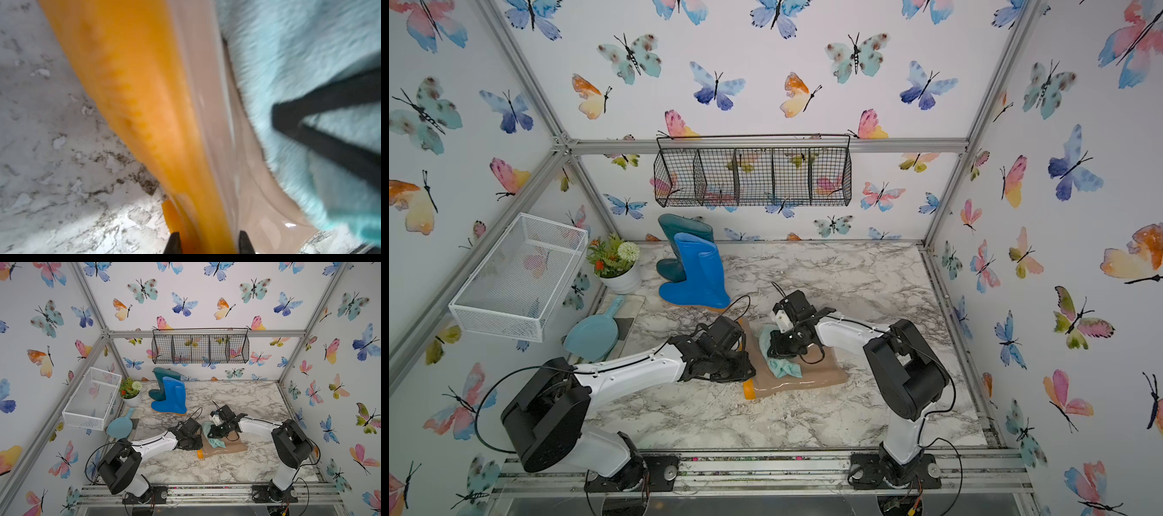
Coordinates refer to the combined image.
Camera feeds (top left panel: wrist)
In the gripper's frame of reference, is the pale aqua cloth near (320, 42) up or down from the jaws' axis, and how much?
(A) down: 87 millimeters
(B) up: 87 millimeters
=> B
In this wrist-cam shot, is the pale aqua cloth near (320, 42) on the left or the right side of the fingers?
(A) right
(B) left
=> A
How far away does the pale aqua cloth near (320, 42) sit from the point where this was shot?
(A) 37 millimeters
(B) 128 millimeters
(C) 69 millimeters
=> C
